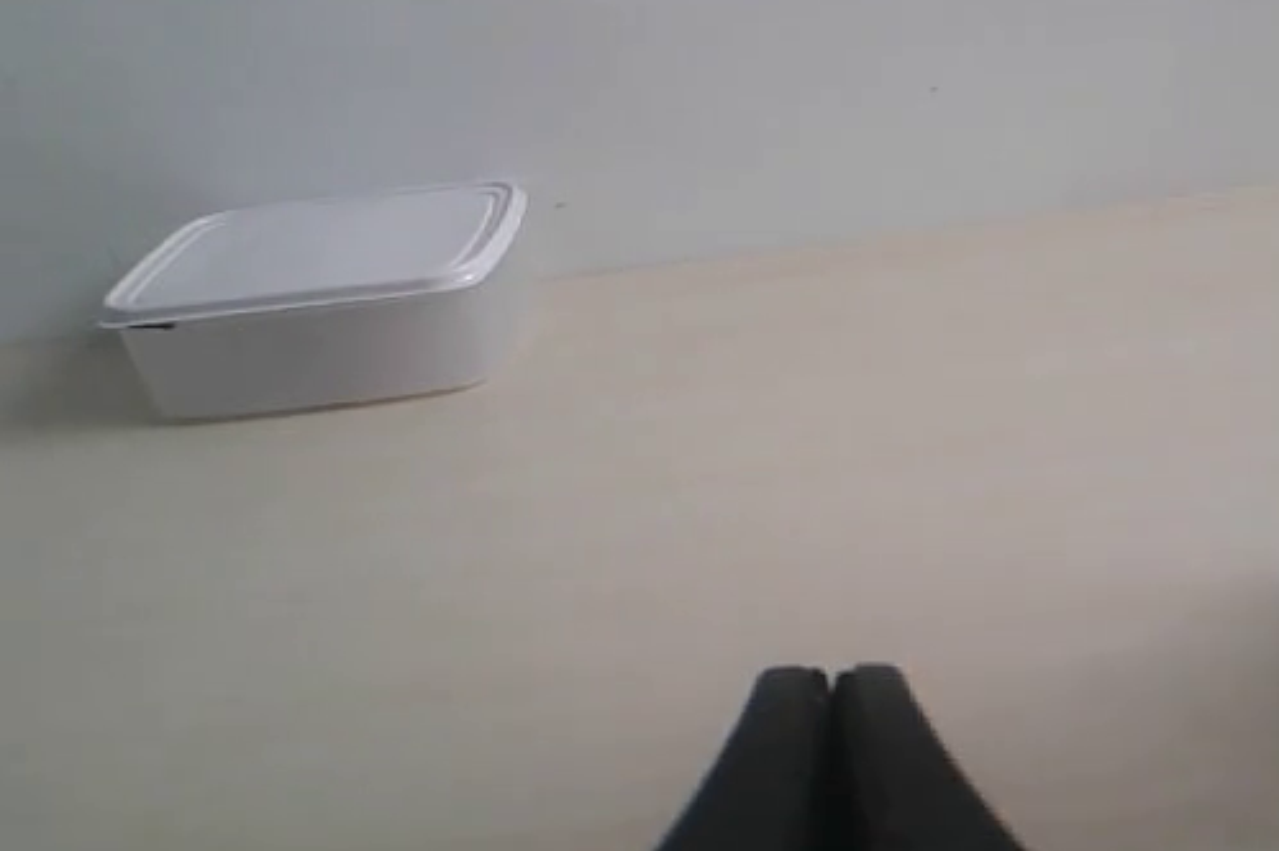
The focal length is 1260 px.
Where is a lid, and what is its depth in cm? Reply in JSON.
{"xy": [321, 252], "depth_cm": 61.9}
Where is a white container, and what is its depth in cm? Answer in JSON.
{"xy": [275, 308], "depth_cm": 58.2}
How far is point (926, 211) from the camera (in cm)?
72.1
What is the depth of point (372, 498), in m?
0.534
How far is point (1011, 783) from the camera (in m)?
0.364
